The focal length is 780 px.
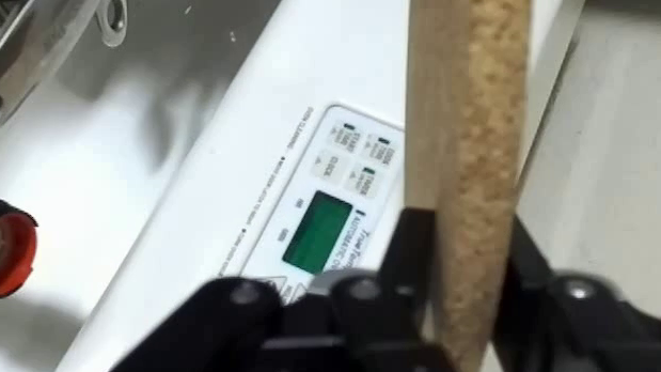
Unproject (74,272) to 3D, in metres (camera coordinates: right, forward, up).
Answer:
(-0.150, 0.454, -0.050)

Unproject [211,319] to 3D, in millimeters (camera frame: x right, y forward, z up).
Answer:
(-18, 115, -20)

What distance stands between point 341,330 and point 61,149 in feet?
1.360

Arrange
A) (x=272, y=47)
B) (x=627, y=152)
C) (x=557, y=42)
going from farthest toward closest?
(x=627, y=152), (x=557, y=42), (x=272, y=47)

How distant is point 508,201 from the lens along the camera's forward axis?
0.432ft

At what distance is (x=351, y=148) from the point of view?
426mm

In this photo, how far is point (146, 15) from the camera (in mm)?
542

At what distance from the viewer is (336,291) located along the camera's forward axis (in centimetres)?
12.5

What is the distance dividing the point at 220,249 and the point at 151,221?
4.2 cm

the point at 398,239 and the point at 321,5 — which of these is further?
the point at 321,5

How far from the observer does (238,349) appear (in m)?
0.109

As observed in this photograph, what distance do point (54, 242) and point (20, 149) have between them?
6.5cm

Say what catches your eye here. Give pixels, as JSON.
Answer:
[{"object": "wooden coaster", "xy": [473, 32]}, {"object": "long metal handle", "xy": [44, 47]}]

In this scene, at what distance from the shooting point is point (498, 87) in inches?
5.00

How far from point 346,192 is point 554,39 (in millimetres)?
183

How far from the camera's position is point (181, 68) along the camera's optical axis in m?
0.518

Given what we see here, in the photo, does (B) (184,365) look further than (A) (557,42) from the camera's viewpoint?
No

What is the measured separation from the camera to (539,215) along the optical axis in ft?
2.005
